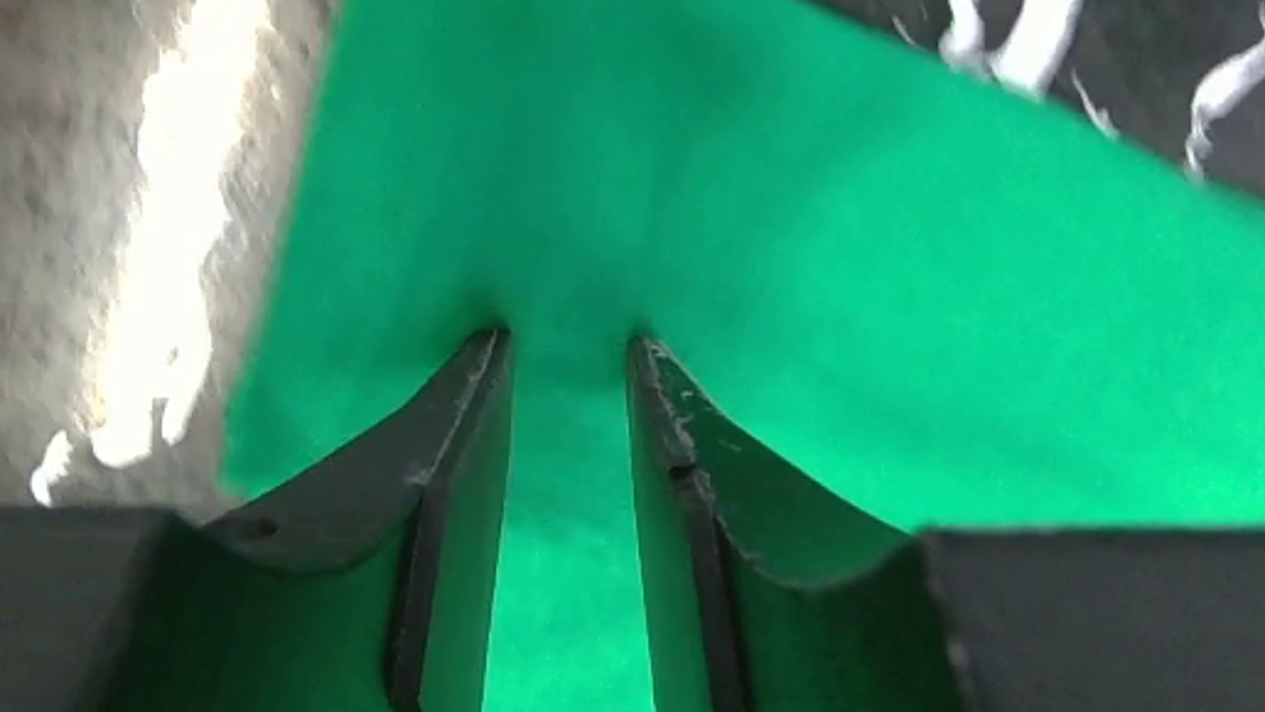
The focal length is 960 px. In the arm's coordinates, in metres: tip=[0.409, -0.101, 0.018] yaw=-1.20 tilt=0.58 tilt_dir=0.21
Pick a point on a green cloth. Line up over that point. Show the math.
Green cloth: at (976, 310)
Spot straight below the gripper: (563, 352)
Gap right in the picture ≈ 0.067 m
Gap up in the picture ≈ 0.007 m
Picture right, in the arm's axes = (cos(yaw), sin(yaw)) = (cos(-1.20), sin(-1.20)) = (0.362, -0.932)
Picture up, in the arm's axes = (-sin(yaw), cos(yaw)) = (0.932, 0.362)
Move = gap right × picture right + gap up × picture up = 0.067 × (0.362, -0.932) + 0.007 × (0.932, 0.362) = (0.031, -0.060) m
New position = tip + move = (0.409, -0.101) + (0.031, -0.060) = (0.440, -0.161) m
Length of the move = √(0.031² + (-0.060)²) = 0.068 m
Lined up already (within 0.02 m)? 0.068 ≥ 0.02, so no
